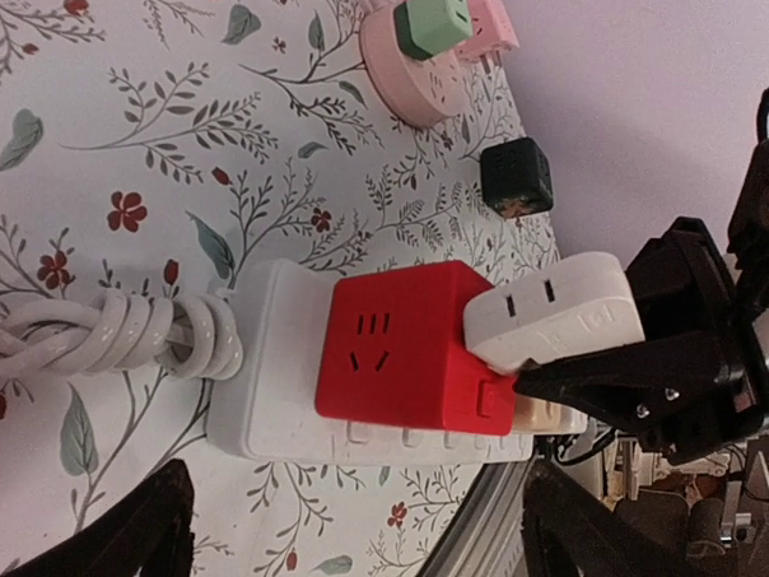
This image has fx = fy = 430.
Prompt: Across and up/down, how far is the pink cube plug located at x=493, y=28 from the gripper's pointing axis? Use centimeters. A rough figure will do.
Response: The alignment correction needed for the pink cube plug located at x=493, y=28 in the tool frame is 13 centimeters right and 14 centimeters up.

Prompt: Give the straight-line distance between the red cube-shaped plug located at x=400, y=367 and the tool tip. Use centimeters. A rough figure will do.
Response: The fingertips are 6 centimeters from the red cube-shaped plug located at x=400, y=367.

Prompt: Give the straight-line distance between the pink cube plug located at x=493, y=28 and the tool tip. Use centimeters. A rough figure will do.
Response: The fingertips are 41 centimeters from the pink cube plug located at x=493, y=28.

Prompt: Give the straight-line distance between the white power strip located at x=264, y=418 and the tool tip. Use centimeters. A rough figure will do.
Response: The fingertips are 6 centimeters from the white power strip located at x=264, y=418.

